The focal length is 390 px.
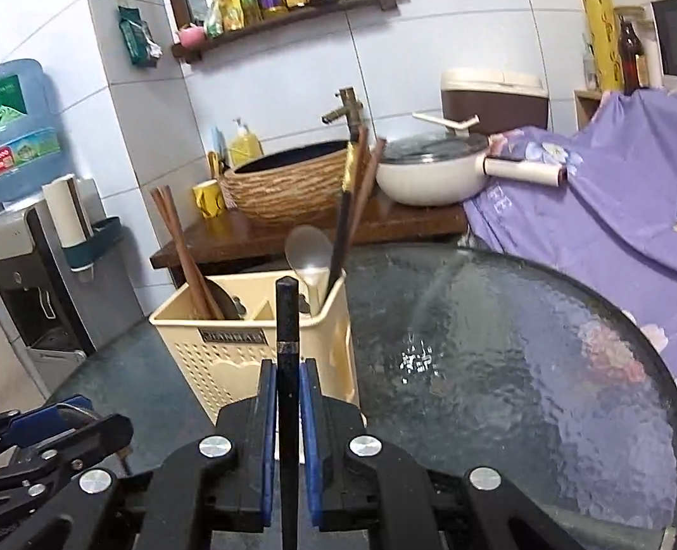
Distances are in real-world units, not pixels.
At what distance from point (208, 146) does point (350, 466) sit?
1375 mm

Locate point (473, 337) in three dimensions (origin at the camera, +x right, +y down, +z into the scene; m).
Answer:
(0.159, 0.072, 0.433)

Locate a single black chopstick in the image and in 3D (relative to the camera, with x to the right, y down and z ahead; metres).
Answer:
(287, 328), at (-0.016, 0.017, 0.118)

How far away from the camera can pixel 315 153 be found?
1147mm

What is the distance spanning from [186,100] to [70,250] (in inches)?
27.03

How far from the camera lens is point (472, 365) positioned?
15.38 inches

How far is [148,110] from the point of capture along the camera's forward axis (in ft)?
3.217

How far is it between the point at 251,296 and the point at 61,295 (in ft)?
2.636

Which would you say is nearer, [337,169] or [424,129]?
[337,169]

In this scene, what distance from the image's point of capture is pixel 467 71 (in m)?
0.885

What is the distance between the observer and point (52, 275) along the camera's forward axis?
0.787 m

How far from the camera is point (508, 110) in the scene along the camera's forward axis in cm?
86.1

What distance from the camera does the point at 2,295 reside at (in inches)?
33.37

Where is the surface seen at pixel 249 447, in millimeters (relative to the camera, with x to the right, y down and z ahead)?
(-19, 38, 78)

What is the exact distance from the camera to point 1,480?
90mm

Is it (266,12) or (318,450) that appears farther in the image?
(266,12)

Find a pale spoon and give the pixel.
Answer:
[309, 252]

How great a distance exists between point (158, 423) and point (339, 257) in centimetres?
29.5
